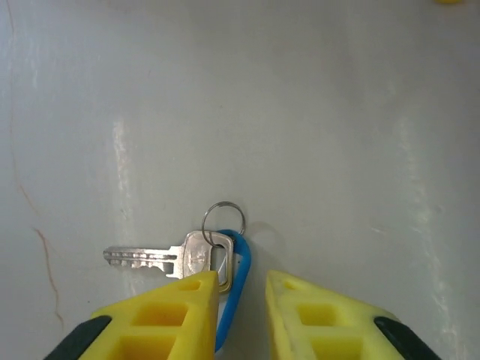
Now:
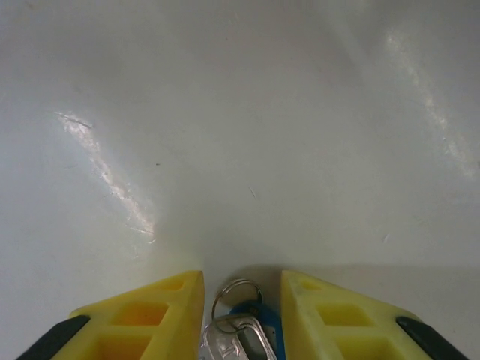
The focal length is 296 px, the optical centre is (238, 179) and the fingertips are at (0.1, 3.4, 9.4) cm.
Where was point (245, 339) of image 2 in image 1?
[215, 256]
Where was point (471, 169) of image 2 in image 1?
[431, 211]
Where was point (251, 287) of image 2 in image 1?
[236, 213]
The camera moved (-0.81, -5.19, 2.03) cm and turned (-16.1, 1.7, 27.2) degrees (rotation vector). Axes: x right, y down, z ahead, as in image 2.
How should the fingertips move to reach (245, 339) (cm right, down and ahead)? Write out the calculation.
In image 1: (215, 256)
Lens distortion: small
With the camera's turn undone = (215, 256) rotated by (16.1, -1.7, -27.2) degrees = (225, 178)
Disparity in y = 178 - 339 = -161 px
Pixels from centre = 178 - 179 = -1 px
Depth = (focal length · move down - pixels from centre · move ahead) / disparity = (296 · (-5.19) - (-1) · 2.03) / (-161) = (-1536.24 - (-2.03)) / (-161) = -1534.21 / (-161) = 9.5 cm
Right of the camera = (x - centre x) · depth / focal length = (245 - 238) · 9.5 / 296 = 0.2 cm
Down from the camera = (y - centre y) · depth / focal length = (339 - 179) · 9.5 / 296 = 5.1 cm
From the fingertips = (right, down, depth) - fingertips = (0.2, 5.1, 9.5) - (0.1, 3.4, 9.4) = (0.1, 1.7, 0.1) cm
If I closed now, would that point be between the fingertips? maybe
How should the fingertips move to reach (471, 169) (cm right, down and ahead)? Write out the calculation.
In image 1: (431, 211)
Lens distortion: small
With the camera's turn undone = (431, 211) rotated by (16.1, -1.7, -27.2) degrees = (402, 37)
Disparity in y = 37 - 169 = -132 px
Pixels from centre = 37 - 179 = -142 px
Depth = (focal length · move down - pixels from centre · move ahead) / disparity = (296 · (-5.19) - (-142) · 2.03) / (-132) = (-1536.24 - (-288.26)) / (-132) = -1247.98 / (-132) = 9.5 cm
Right of the camera = (x - centre x) · depth / focal length = (471 - 238) · 9.5 / 296 = 7.5 cm
Down from the camera = (y - centre y) · depth / focal length = (169 - 179) · 9.5 / 296 = -0.3 cm
From the fingertips = (right, down, depth) - fingertips = (7.5, -0.3, 9.5) - (0.1, 3.4, 9.4) = (7.4, -3.7, 0.1) cm
If I closed now, would that point be between the fingertips? no
